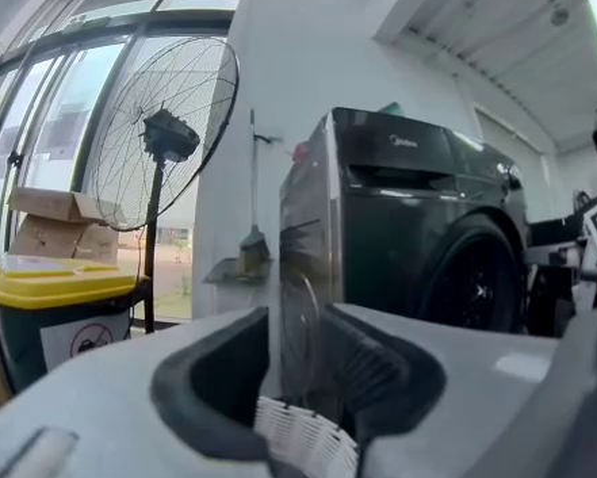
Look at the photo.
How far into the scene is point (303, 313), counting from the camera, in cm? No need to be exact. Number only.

40

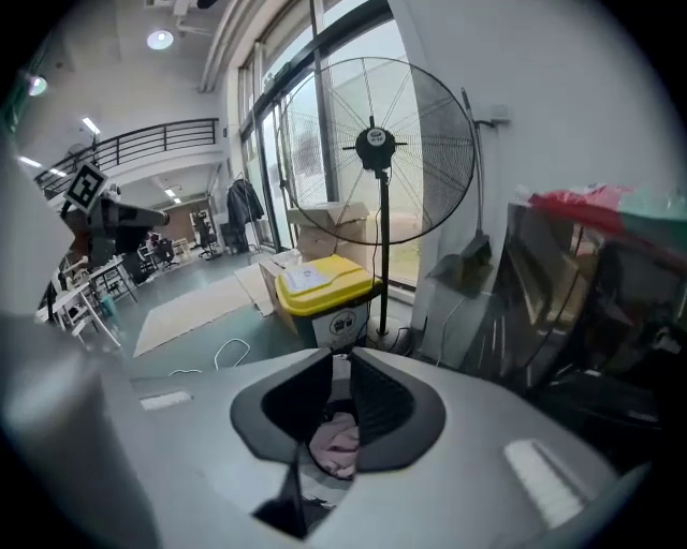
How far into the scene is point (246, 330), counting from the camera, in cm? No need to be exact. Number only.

116

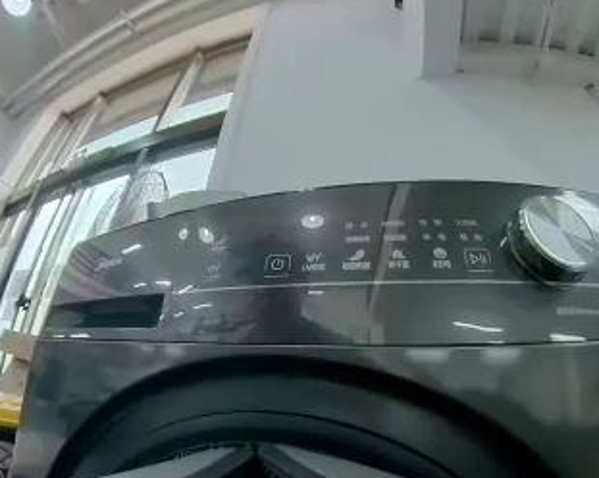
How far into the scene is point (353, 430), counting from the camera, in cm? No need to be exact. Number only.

13

